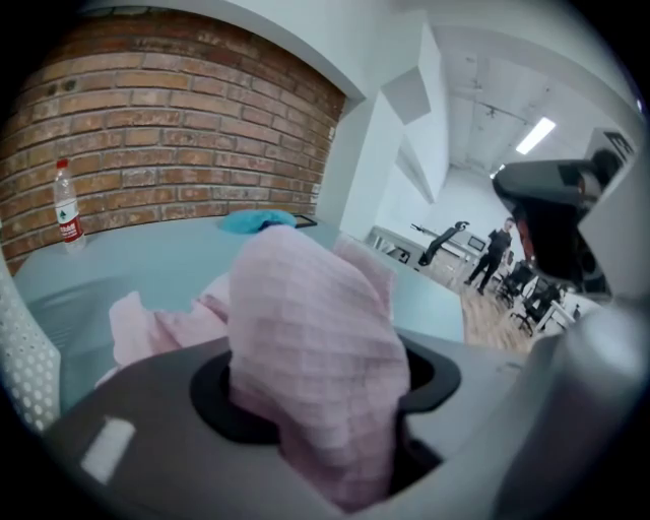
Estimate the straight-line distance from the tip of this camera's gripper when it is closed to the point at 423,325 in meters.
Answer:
0.280

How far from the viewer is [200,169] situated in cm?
37.8

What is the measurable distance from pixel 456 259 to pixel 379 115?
4617 mm

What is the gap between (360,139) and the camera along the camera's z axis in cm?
61.5

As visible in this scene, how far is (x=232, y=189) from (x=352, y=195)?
21.46 inches

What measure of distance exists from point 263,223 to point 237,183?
0.751 ft

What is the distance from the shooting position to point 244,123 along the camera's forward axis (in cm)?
39.6

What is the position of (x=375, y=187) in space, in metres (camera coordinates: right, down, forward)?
(0.292, -0.400, 0.854)

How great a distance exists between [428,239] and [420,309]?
43.26 inches

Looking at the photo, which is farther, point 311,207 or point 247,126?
point 311,207

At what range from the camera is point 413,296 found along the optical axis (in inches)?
14.69

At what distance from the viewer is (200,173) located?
0.384 m

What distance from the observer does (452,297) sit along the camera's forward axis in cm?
41.7

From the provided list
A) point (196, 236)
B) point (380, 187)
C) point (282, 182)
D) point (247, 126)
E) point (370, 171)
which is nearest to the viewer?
point (196, 236)

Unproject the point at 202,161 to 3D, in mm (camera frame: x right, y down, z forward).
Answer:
(-401, -299, 371)

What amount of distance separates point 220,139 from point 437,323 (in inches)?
32.11

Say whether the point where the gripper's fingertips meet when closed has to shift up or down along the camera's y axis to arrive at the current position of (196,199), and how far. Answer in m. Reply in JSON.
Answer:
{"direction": "up", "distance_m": 0.239}

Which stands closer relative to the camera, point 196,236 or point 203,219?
point 196,236

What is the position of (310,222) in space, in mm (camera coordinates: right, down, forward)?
(-70, -136, 655)

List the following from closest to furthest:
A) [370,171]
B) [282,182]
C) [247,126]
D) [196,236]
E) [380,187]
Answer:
[196,236] → [247,126] → [282,182] → [370,171] → [380,187]

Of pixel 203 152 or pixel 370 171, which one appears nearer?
pixel 203 152

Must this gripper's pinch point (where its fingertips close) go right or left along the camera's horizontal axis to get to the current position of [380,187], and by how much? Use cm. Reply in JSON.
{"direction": "right", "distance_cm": 33.4}

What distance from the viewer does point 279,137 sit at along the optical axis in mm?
516

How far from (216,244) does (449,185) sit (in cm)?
562.4

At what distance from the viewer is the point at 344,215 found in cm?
77.0

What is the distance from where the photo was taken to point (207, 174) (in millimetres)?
403

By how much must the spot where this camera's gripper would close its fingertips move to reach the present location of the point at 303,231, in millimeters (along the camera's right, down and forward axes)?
(-97, -142, 466)
